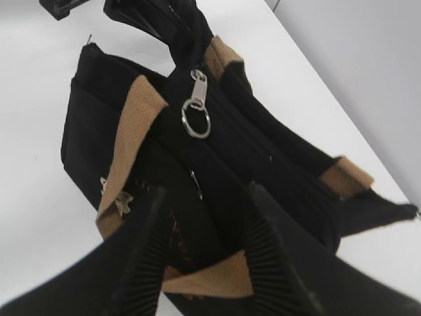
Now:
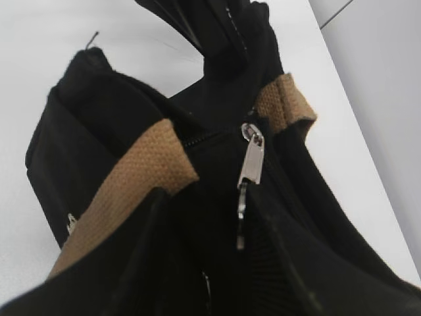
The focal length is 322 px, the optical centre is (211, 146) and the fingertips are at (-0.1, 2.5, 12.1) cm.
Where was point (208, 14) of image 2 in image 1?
[158, 13]
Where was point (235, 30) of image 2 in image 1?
[178, 19]
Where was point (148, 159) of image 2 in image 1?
[137, 101]
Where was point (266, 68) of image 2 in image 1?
[201, 35]
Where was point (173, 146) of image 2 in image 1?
[149, 89]
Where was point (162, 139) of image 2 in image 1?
[141, 87]
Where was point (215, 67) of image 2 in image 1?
[175, 49]
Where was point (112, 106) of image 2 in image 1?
[109, 75]
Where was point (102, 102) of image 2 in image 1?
[103, 75]
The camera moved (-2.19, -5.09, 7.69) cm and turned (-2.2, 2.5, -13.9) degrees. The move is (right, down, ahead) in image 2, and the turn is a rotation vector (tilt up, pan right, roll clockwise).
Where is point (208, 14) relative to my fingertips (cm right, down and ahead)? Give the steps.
Match in image 1: (158, 13)
Lens distortion: small
Without the rotation = (158, 13) rotated by (2.2, -2.5, 13.9) degrees = (178, -13)
Parallax in x = 178 - 208 = -30 px
Pixels from centre = 178 - 211 = -33 px
Depth = (focal length * move right - pixels from centre * move ahead) / parallax = (322 * (-2.19) - (-33) * 7.69) / (-30) = (-705.18 - (-253.77)) / (-30) = -451.41 / (-30) = 15.0 cm
Right of the camera = (x - centre x) * depth / focal length = (208 - 211) * 15.0 / 322 = -0.1 cm
Down from the camera = (y - centre y) * depth / focal length = (14 - 146) * 15.0 / 322 = -6.1 cm
From the fingertips = (right, down, depth) - fingertips = (-0.1, -6.1, 15.0) - (-0.1, 2.5, 12.1) = (0.0, -8.6, 2.9) cm
Is that point where the fingertips would close? no
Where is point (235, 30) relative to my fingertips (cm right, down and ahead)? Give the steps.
Match in image 1: (178, 19)
Lens distortion: small
Without the rotation = (178, 19) rotated by (2.2, -2.5, 13.9) degrees = (197, -2)
Parallax in x = 197 - 235 = -38 px
Pixels from centre = 197 - 211 = -14 px
Depth = (focal length * move right - pixels from centre * move ahead) / parallax = (322 * (-2.19) - (-14) * 7.69) / (-38) = (-705.18 - (-107.66)) / (-38) = -597.52 / (-38) = 15.7 cm
Right of the camera = (x - centre x) * depth / focal length = (235 - 211) * 15.7 / 322 = 1.2 cm
Down from the camera = (y - centre y) * depth / focal length = (30 - 146) * 15.7 / 322 = -5.7 cm
From the fingertips = (right, down, depth) - fingertips = (1.2, -5.7, 15.7) - (-0.1, 2.5, 12.1) = (1.3, -8.2, 3.6) cm
Is that point where the fingertips would close? no
